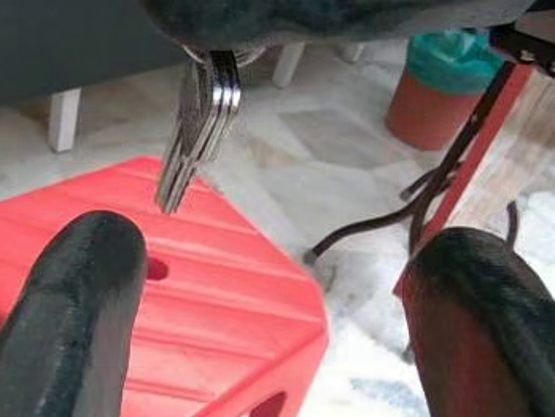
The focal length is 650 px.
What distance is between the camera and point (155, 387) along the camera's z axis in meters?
0.452

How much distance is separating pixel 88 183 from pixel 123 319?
21.20 inches

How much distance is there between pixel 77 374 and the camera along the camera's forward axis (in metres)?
0.063

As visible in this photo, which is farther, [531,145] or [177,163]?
[531,145]

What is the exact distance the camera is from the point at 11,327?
70mm

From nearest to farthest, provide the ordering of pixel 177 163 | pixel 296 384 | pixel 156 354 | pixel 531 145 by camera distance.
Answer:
pixel 177 163, pixel 156 354, pixel 296 384, pixel 531 145

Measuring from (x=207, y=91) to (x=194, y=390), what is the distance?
1.282ft

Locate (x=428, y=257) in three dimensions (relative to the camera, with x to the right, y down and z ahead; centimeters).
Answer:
(2.4, 0.8, 10.2)

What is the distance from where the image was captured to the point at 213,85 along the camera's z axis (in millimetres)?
105

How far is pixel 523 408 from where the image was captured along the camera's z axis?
0.221 feet

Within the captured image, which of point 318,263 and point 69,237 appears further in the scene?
point 318,263

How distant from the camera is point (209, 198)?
0.642 metres

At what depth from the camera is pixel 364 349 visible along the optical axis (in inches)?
46.00

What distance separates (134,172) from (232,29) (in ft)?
1.825

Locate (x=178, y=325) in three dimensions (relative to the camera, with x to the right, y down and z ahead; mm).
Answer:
(-79, 94, 504)

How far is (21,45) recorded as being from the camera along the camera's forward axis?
3.111ft

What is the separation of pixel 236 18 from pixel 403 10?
2.7 cm

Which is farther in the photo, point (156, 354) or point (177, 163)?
point (156, 354)

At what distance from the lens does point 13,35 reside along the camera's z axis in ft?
3.046

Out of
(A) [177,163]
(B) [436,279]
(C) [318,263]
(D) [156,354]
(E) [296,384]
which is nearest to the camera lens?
(B) [436,279]

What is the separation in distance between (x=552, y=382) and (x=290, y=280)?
20.52 inches

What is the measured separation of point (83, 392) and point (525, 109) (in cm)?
78.9

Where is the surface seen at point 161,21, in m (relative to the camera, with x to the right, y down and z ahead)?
(-0.017, -0.028, 0.096)
